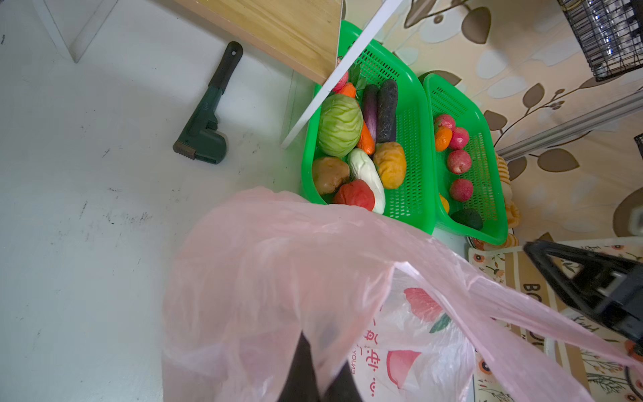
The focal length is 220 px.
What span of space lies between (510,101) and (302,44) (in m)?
0.656

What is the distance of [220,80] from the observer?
0.357m

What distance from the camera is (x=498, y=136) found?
0.744 meters

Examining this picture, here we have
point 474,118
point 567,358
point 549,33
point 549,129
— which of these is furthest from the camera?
point 549,129

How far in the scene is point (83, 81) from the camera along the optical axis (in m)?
0.283

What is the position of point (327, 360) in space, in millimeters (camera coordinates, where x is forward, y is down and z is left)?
(68, 46, -2)

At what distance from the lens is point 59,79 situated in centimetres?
27.1

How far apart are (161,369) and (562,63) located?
906mm

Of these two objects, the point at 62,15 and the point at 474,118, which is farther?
the point at 474,118

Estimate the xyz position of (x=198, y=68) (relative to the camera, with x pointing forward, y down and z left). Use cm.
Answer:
(36.1, -19.9, 19.7)

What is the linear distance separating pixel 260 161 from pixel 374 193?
8.22 inches

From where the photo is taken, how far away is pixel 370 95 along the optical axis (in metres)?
0.493

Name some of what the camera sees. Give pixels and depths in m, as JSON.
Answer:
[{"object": "green wrench", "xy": [205, 132], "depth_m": 0.318}]

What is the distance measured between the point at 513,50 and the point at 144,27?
71.3 centimetres

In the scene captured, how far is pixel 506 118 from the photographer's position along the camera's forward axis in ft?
2.204

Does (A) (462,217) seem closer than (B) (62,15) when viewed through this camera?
No

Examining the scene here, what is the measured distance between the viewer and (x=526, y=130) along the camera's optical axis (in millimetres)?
709

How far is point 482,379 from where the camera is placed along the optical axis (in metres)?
0.479
